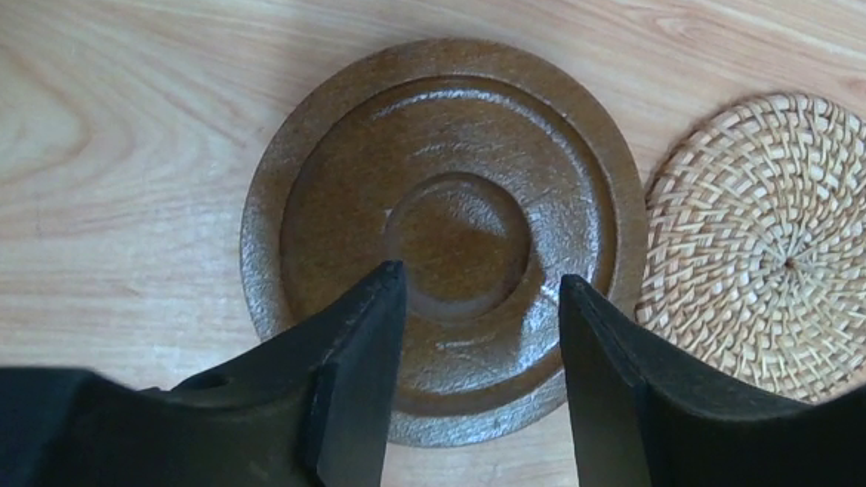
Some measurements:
| the tan coaster seen at (777,242) lateral side vs the fingertips | Right |
| approach-axis distance from the fingertips to the tan coaster seen at (777,242) | 1.2 inches |
